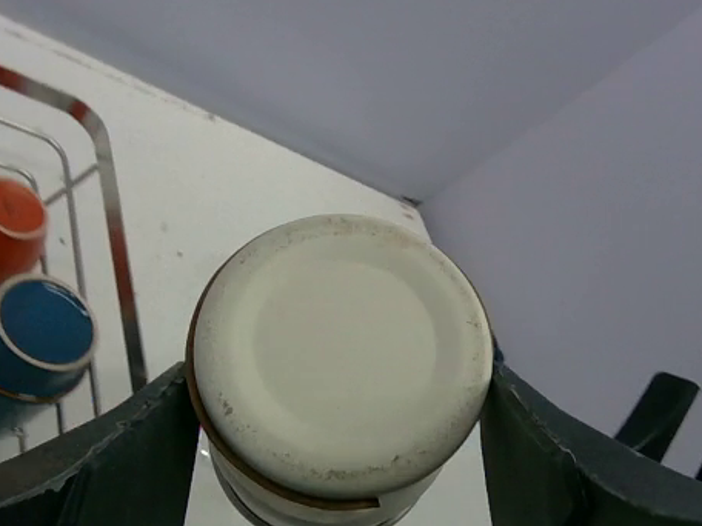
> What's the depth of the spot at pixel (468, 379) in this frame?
116 mm
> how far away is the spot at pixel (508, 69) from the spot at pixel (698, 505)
852 mm
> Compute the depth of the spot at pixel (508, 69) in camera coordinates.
839 mm
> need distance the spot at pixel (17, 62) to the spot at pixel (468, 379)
520 mm
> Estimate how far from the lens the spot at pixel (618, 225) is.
877 mm
